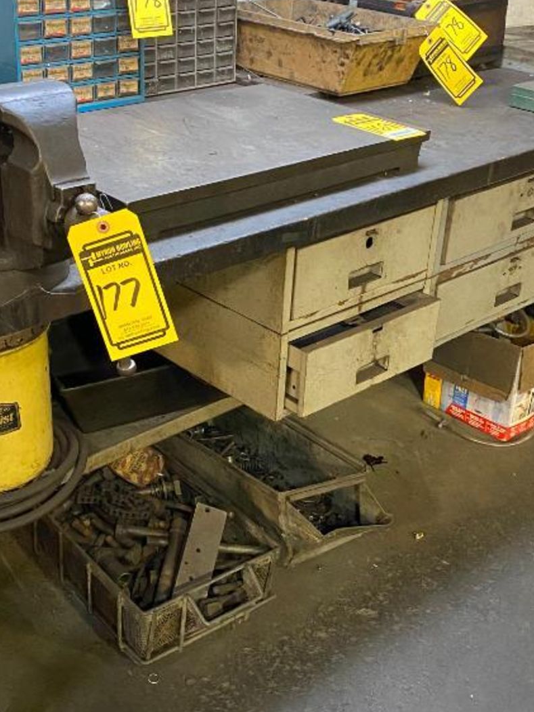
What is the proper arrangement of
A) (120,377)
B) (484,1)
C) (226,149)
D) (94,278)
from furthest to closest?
1. (484,1)
2. (120,377)
3. (226,149)
4. (94,278)

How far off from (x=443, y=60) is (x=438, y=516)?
1.04 m

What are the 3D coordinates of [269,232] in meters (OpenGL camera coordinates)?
(0.00, 0.18, -1.42)

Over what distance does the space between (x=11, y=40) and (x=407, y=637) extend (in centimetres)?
137

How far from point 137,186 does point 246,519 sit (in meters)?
0.96

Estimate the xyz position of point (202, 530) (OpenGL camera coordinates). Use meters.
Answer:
(-0.14, -0.36, -1.99)

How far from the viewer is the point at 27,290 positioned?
116 cm

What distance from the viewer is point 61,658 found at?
1.81m

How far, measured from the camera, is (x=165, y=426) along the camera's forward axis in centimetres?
180

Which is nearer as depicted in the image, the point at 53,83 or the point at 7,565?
the point at 53,83

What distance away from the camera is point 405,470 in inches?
96.6

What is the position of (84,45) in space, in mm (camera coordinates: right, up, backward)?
(-343, 583, -1795)

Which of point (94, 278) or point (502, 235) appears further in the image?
point (502, 235)

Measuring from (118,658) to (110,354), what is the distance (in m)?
0.89

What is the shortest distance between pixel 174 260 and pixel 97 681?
0.89 meters

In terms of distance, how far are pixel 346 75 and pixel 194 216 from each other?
77cm

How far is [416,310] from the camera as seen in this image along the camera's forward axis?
1.84 meters

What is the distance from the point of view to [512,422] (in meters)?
2.53

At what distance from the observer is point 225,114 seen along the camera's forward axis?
5.77 feet

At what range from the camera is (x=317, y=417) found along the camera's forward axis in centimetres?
267

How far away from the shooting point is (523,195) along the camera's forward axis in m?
2.00

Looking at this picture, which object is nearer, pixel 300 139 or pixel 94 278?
pixel 94 278

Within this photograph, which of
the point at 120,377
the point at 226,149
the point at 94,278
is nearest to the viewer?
the point at 94,278
